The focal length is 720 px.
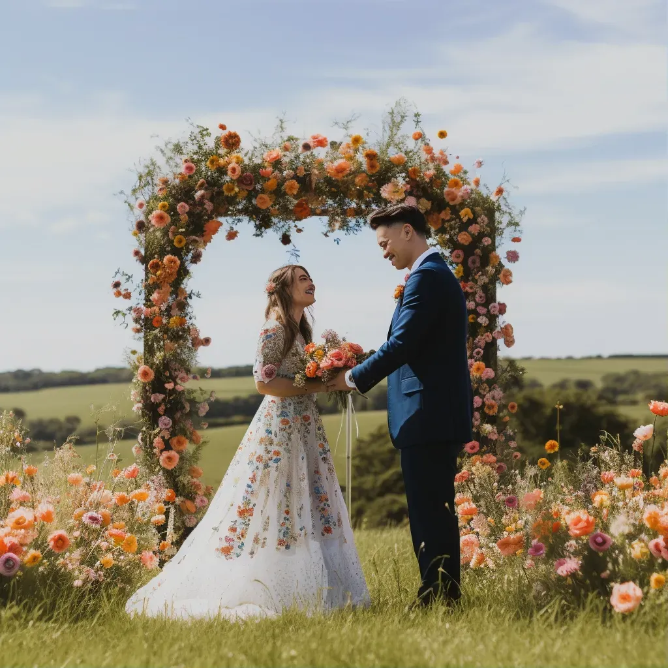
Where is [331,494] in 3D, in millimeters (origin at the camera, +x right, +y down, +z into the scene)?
(-20, 1076, 4855)

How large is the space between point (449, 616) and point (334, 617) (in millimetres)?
651

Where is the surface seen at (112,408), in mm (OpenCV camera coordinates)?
(-1608, 542, 5250)

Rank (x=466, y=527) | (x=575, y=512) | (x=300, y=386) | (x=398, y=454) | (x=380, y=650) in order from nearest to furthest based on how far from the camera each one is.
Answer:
1. (x=380, y=650)
2. (x=575, y=512)
3. (x=300, y=386)
4. (x=466, y=527)
5. (x=398, y=454)

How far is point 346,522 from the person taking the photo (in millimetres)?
4922

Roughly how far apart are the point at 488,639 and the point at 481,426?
3.26 meters

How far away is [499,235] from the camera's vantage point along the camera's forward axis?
6965 millimetres

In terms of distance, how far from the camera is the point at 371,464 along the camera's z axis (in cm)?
1489

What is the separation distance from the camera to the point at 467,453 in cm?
658

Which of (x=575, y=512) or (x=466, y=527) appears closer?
(x=575, y=512)

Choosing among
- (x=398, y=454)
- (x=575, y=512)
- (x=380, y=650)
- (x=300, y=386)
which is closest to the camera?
(x=380, y=650)

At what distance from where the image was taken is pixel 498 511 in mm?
5480

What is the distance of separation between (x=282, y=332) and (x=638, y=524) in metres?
2.43

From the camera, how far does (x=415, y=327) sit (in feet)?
13.7

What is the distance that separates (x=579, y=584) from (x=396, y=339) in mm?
1658

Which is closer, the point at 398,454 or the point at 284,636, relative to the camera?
the point at 284,636

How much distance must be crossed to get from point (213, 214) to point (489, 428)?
10.5 feet

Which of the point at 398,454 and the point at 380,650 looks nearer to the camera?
the point at 380,650

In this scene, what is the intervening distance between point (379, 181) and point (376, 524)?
29.3 feet

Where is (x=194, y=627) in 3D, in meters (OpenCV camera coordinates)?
(-0.75, 1.58, 3.89)

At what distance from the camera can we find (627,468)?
4.85m

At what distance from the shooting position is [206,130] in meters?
6.59

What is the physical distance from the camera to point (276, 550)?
4.62 metres
